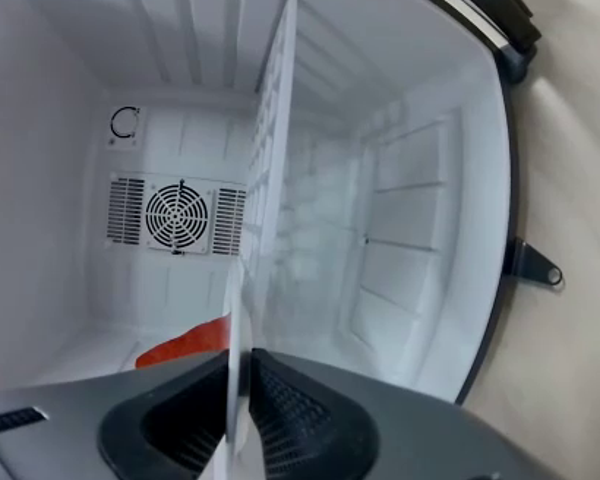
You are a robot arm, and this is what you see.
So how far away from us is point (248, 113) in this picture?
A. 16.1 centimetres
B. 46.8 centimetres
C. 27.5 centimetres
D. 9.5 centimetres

C

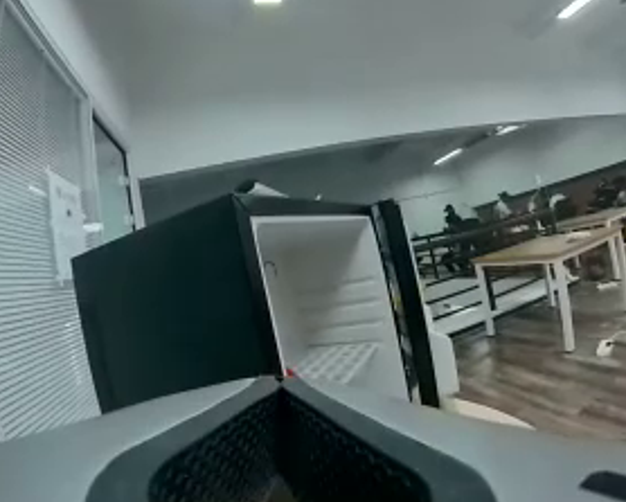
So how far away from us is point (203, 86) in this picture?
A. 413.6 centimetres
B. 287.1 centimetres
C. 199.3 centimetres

B

